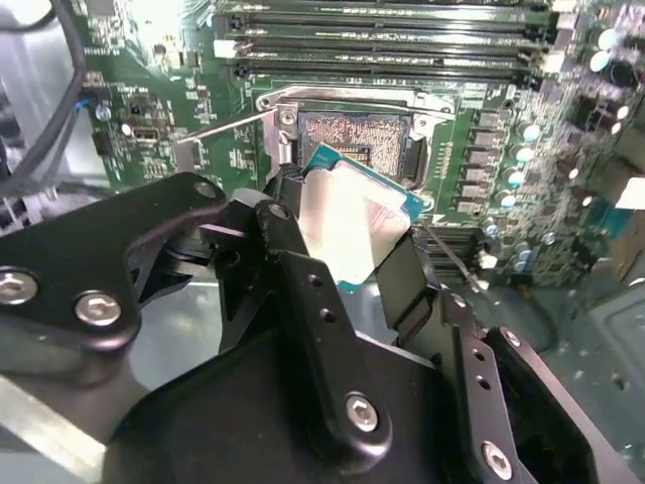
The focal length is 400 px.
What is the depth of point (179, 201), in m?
0.093
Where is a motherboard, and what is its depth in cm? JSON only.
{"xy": [498, 110], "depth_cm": 20.6}
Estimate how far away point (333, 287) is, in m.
0.087
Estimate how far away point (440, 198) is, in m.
0.237
